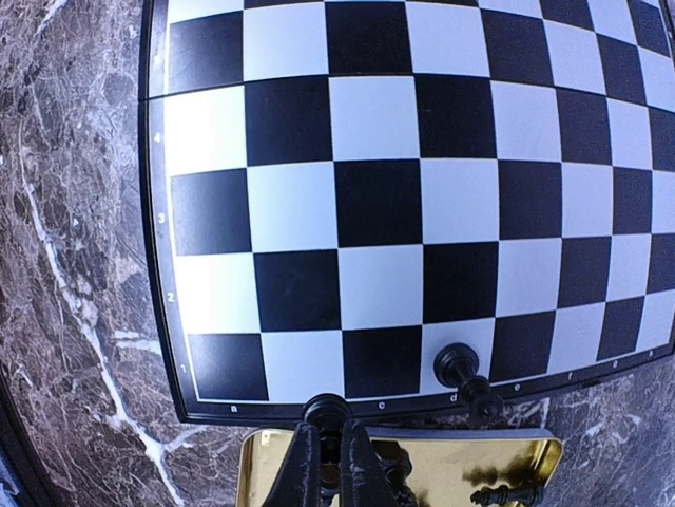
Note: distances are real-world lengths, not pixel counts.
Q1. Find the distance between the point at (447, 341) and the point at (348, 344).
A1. approx. 40mm

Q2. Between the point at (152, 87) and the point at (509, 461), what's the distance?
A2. approx. 259mm

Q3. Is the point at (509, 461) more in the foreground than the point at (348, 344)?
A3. no

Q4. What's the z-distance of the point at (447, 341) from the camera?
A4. approx. 137mm

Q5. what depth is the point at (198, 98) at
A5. approx. 122mm

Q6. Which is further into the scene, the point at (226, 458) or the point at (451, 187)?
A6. the point at (226, 458)

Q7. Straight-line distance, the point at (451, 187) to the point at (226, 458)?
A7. approx. 172mm

